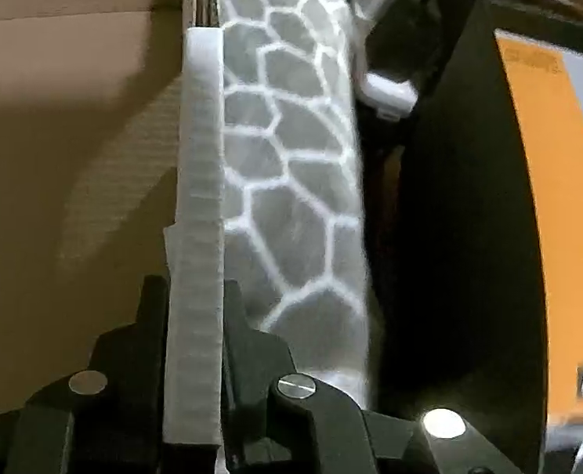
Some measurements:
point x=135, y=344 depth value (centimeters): 9
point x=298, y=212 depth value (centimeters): 16
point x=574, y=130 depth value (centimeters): 15
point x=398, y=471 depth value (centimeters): 7
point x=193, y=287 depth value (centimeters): 8
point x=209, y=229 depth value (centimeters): 9
